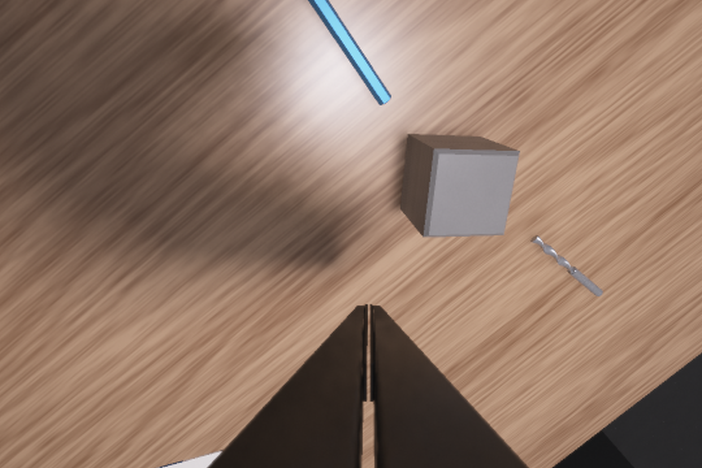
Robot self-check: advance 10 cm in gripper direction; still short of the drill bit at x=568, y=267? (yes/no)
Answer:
No.
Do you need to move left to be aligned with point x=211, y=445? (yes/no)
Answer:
Yes.
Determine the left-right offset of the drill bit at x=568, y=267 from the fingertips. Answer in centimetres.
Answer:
9.9 to the right
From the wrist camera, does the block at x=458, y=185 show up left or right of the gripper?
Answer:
right
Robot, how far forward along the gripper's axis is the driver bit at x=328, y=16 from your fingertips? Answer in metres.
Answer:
0.018
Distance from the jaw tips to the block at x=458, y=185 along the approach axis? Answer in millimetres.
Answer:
11
